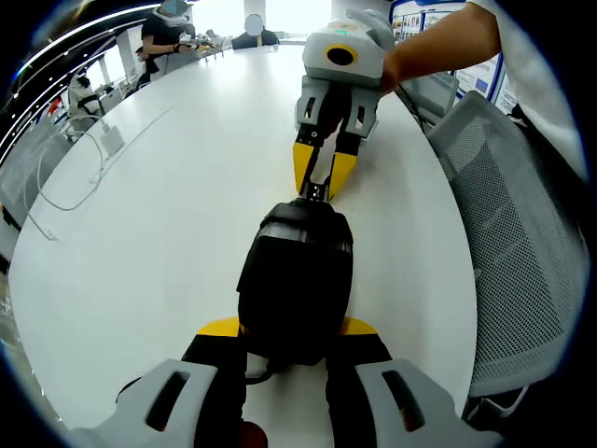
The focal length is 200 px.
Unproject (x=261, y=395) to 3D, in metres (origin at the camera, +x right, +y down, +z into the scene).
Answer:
(-0.023, 0.121, 0.103)

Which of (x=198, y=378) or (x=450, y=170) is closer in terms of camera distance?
(x=198, y=378)

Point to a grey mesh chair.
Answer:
(508, 234)

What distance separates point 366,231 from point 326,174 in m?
0.084

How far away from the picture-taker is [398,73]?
163mm

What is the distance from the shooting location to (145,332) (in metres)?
0.120

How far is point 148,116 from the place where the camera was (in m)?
0.358

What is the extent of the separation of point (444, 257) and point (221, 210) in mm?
247

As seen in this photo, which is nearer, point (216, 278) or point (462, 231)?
point (216, 278)

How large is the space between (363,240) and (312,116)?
134mm

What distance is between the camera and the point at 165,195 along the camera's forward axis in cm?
20.2

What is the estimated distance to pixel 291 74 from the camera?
485 millimetres

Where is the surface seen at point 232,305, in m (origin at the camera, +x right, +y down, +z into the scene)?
(-0.049, 0.063, 0.144)

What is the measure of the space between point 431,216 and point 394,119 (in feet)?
0.823

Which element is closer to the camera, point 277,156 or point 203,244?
point 203,244

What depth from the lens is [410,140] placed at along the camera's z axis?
28.5 cm

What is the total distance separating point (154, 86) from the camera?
0.597 m

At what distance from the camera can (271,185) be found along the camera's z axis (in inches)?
8.31
